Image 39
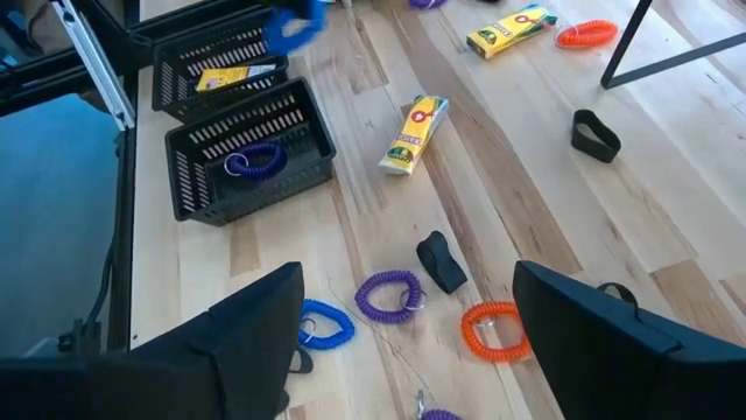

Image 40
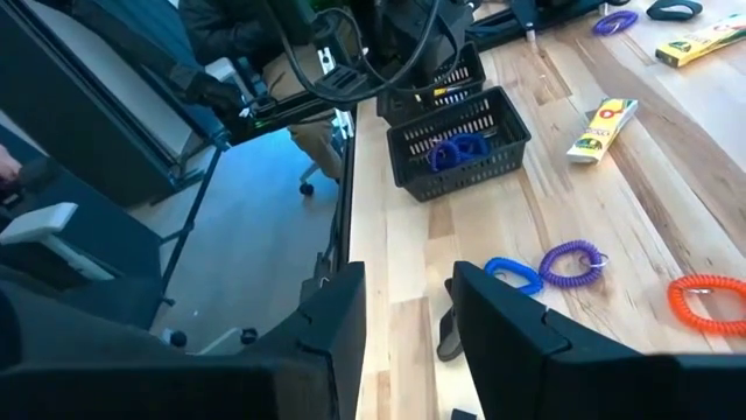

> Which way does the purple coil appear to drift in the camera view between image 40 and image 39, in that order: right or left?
left
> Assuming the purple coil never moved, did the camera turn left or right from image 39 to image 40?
left
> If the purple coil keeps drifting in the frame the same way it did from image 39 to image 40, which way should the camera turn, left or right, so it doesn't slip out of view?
right
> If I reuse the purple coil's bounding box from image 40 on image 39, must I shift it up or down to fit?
down
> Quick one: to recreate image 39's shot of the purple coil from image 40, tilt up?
yes
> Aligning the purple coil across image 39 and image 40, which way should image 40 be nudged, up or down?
down
